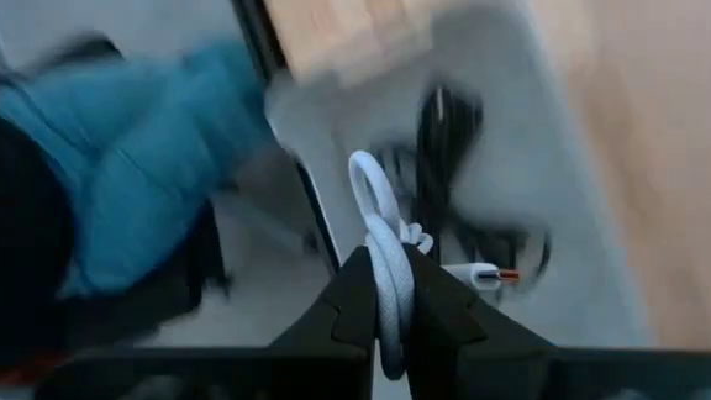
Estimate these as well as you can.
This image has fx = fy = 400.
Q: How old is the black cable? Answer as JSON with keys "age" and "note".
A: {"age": null, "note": "can't tell from a photo"}
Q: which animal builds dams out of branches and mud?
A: the beaver
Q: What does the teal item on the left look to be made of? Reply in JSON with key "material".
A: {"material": "fabric"}
Q: Please tell me the depth of the grey tray at (573,154) as seen from the camera. (Unit: inches) Leave out the unit.
A: 9.5
Q: What's the camera depth reading for the spot at (294,125), in inches? Leave out the unit.
A: 9.2
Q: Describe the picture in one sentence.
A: A dark gripper holds a looped white cable over a grey surface with a black cable on it, with light wood to the right and a teal fabric item at left.
